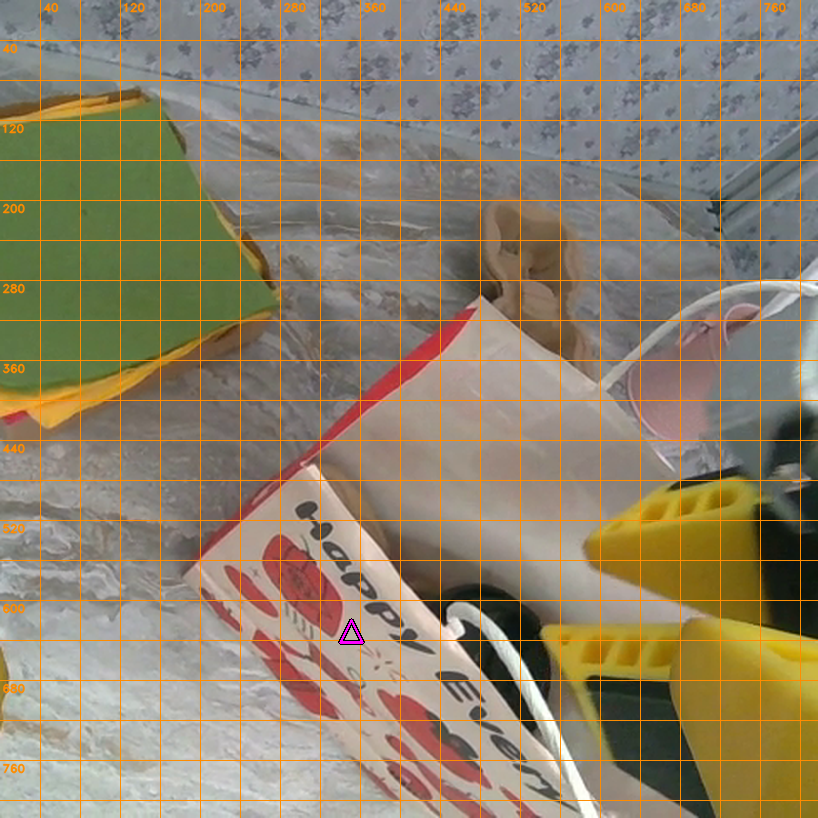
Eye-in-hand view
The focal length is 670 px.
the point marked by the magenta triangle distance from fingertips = 18 cm
